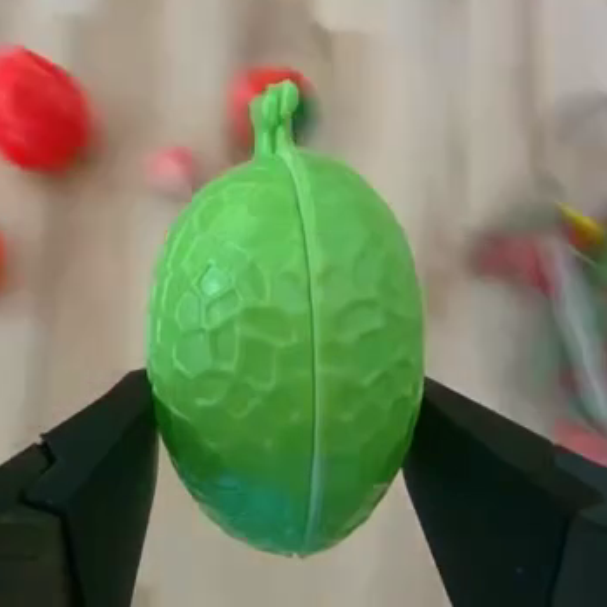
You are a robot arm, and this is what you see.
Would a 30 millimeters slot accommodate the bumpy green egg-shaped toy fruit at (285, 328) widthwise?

No

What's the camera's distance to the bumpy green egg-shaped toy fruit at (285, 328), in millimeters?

78

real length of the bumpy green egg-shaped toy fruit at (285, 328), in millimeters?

79

